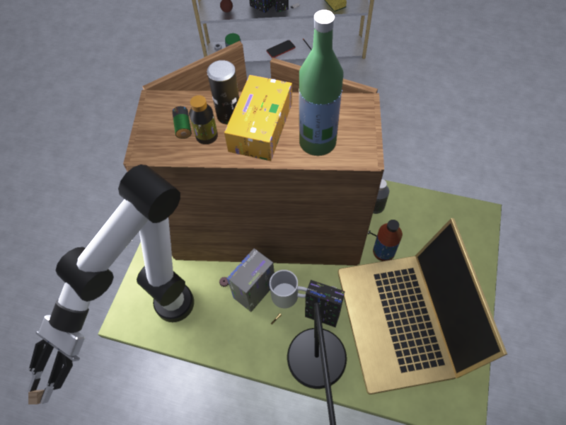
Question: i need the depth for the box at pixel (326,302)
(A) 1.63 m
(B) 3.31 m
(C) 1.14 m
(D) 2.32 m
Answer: C

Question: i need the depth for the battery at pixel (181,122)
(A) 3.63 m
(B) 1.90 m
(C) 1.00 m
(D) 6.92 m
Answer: C

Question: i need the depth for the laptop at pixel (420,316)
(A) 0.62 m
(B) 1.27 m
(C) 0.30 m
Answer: B

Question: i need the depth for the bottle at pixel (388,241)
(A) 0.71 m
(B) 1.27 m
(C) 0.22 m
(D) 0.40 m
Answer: B

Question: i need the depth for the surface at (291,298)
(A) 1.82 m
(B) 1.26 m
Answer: B

